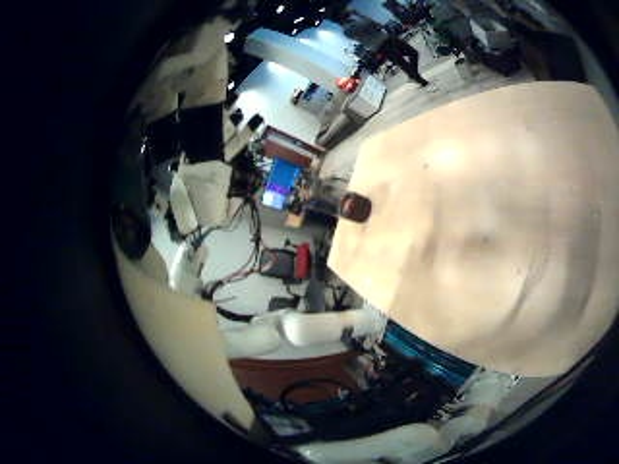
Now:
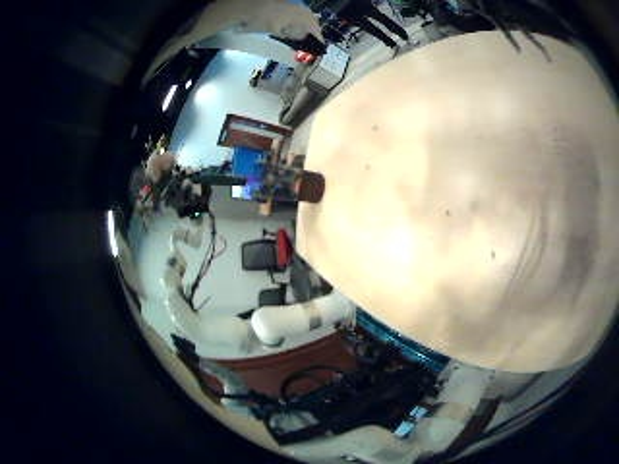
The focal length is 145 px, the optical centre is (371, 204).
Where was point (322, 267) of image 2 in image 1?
[355, 283]
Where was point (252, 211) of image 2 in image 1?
[280, 221]
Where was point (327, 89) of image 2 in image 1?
[364, 118]
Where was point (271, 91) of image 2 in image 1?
[310, 112]
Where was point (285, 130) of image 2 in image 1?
[319, 151]
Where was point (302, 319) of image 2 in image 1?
[336, 327]
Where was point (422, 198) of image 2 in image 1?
[462, 226]
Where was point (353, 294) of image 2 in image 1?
[387, 308]
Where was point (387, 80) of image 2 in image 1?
[433, 124]
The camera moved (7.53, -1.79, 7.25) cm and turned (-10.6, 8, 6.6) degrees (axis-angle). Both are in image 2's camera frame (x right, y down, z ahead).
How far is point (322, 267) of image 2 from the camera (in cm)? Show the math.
Match in image 1: (355, 283)
Lens distortion: too large to triangulate
Depth by eye ≈ 49.4 cm
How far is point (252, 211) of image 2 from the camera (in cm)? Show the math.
Match in image 1: (280, 221)
Lens distortion: too large to triangulate
Depth by eye ≈ 210.6 cm
